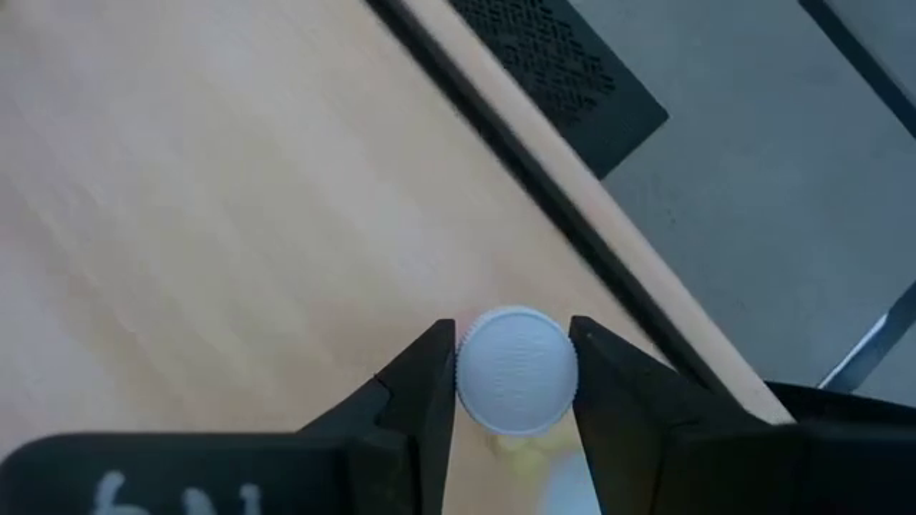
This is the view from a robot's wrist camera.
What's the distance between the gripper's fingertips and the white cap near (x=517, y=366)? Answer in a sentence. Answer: Measured at the fingertips, my distance to the white cap near (x=517, y=366) is 17mm.
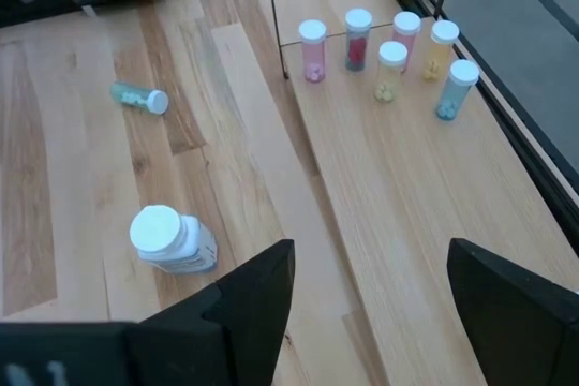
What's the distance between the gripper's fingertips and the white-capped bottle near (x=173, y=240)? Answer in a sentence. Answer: Measured at the fingertips, my distance to the white-capped bottle near (x=173, y=240) is 215mm.
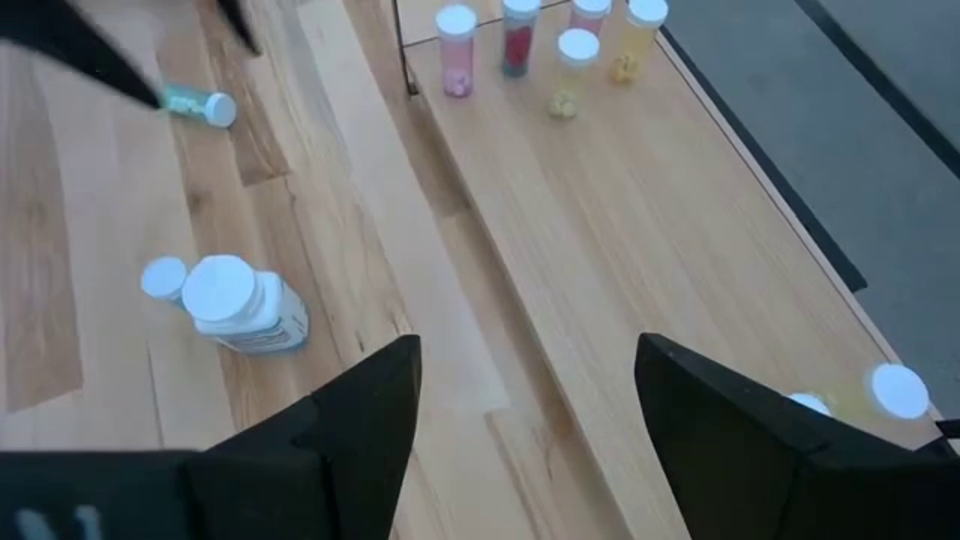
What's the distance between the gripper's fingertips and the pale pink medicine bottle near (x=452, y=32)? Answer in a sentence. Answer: Measured at the fingertips, my distance to the pale pink medicine bottle near (x=452, y=32) is 272mm.
